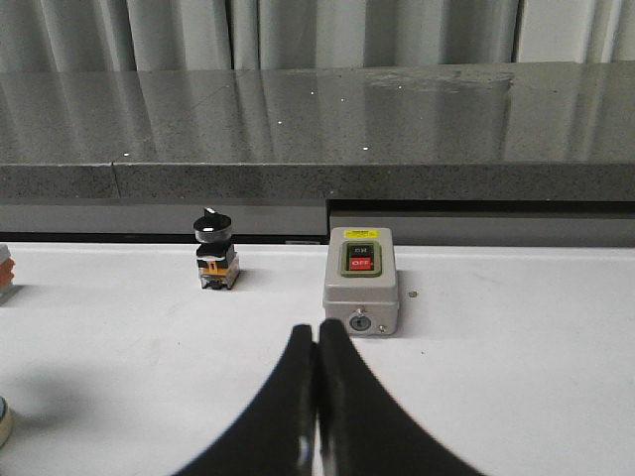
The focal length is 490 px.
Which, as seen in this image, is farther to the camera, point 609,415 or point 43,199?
point 43,199

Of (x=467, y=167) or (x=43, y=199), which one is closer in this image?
(x=467, y=167)

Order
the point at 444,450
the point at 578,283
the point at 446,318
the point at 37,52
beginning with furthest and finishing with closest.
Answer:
the point at 37,52 > the point at 578,283 > the point at 446,318 > the point at 444,450

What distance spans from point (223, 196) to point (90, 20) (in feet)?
2.65

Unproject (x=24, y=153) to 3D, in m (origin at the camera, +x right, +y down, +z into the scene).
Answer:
(-0.328, -0.083, 0.557)

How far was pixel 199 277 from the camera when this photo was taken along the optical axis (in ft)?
1.51

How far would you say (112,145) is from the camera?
575 millimetres

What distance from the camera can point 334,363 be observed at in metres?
0.09

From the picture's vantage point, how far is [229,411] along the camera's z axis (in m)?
0.33

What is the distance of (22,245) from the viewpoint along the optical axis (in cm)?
56.1

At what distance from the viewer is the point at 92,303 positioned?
0.45 metres

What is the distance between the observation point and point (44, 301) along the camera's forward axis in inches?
17.99

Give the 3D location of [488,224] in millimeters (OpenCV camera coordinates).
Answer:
(181, -2, 510)

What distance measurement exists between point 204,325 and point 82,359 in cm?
9.5

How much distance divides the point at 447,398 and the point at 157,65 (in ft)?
3.30

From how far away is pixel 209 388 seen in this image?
352mm

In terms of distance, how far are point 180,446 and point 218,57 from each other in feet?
2.97

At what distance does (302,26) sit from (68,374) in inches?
35.16

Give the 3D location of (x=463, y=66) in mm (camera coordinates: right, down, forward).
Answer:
(301, -321, 989)

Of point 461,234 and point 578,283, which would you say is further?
point 461,234

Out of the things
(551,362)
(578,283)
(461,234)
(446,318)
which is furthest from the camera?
(461,234)

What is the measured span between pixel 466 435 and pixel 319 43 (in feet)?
3.10

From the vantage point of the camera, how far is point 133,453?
1.002 feet
